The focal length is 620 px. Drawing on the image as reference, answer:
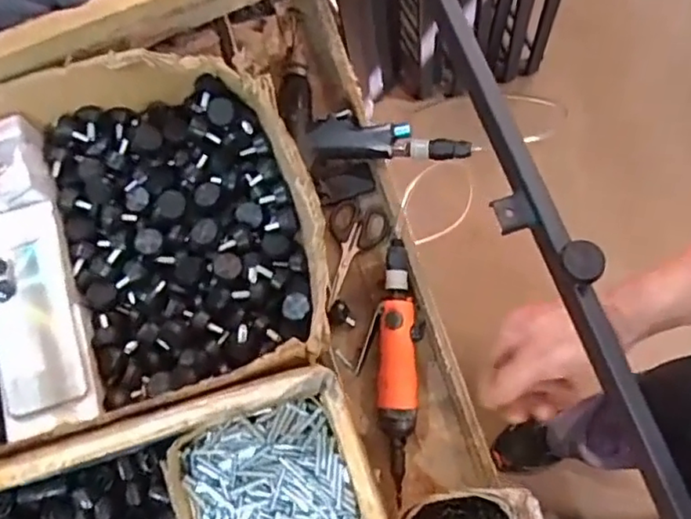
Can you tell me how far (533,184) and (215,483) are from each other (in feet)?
1.240

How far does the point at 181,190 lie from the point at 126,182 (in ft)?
0.249

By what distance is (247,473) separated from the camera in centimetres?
56.4

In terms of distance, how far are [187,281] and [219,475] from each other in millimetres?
189

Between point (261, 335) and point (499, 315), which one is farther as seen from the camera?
point (499, 315)

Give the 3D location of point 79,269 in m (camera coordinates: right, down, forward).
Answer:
(-0.266, 0.010, 0.622)

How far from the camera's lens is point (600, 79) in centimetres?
174.1

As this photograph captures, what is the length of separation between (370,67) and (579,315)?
1.010 metres

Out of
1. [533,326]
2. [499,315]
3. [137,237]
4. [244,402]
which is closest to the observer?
[244,402]

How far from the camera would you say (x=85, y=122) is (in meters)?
0.641

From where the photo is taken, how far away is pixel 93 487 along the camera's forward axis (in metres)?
0.573

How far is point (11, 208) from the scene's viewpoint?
0.625m

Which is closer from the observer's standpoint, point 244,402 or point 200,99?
point 244,402

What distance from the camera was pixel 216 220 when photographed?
2.017 feet

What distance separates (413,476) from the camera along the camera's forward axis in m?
0.666

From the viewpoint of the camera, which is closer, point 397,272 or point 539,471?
point 397,272

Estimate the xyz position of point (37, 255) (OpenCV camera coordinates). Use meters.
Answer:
(-0.310, -0.004, 0.628)

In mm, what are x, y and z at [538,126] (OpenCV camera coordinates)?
(567, -390, 1830)

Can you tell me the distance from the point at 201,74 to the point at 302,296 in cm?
24.4

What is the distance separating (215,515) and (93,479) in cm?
11.9

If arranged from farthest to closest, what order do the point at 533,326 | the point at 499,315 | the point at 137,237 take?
the point at 499,315 → the point at 137,237 → the point at 533,326

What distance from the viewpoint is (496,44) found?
1484 millimetres

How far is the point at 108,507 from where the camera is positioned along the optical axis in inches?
22.88
